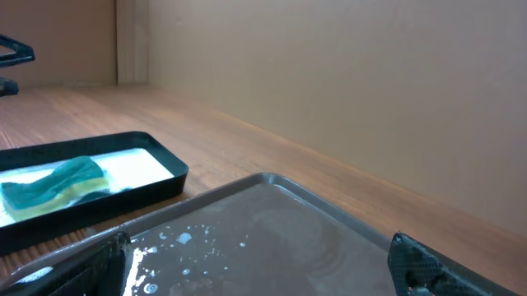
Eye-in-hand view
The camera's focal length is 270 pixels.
Is the dark brown tray at pixel (275,245) less than 10 centimeters from the gripper's fingertips?
[a] No
[b] Yes

a

Camera view: the green sponge left or right of the gripper?
[a] right
[b] left

b

Would the gripper still be short of the green sponge after advancing 11 centimeters in the direction it points?
[a] Yes
[b] No

a

